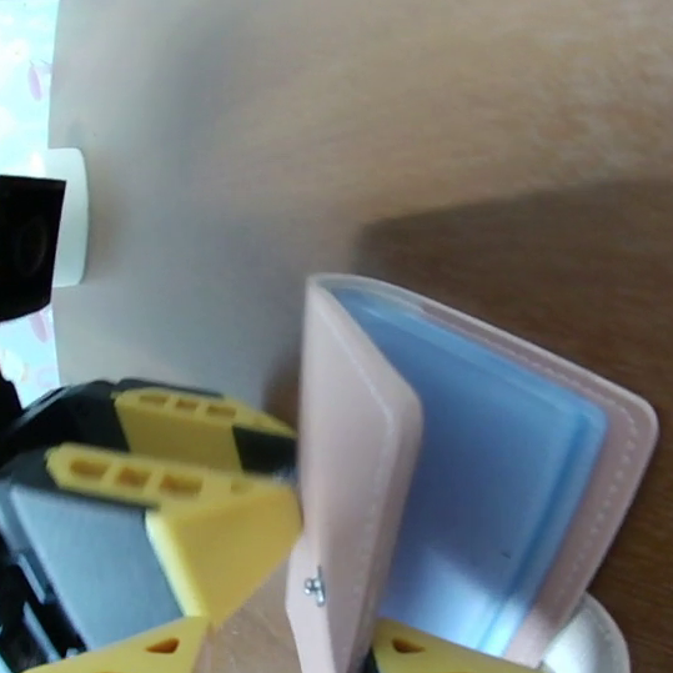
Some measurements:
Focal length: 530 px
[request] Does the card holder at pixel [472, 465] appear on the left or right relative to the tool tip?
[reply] Right
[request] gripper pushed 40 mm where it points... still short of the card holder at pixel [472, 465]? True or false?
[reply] False
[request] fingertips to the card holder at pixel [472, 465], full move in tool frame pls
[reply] Right by 30 mm; up by 24 mm; forward by 18 mm
